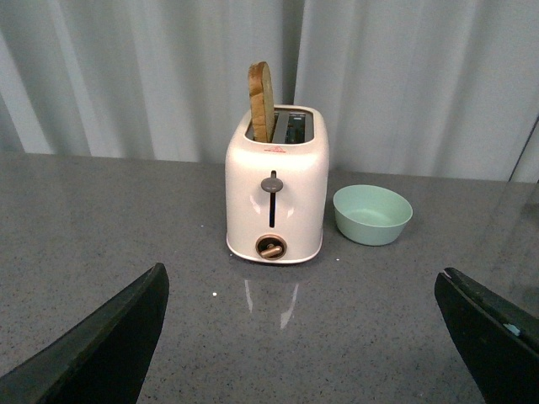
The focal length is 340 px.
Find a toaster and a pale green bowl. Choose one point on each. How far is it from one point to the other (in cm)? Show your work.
Toaster: pixel (275, 180), depth ≈ 36.2 cm
Pale green bowl: pixel (373, 214), depth ≈ 56.4 cm
Difference across the image ≈ 17.3 cm
Depth difference = 56.4 - 36.2 = 20.2 cm
Total distance = sqrt(difference across the image^2 + depth difference^2) = sqrt(17.3^2 + 20.2^2) = 26.6 cm
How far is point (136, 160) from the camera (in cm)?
75.1
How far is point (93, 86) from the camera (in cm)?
65.2
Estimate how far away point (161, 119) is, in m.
0.689
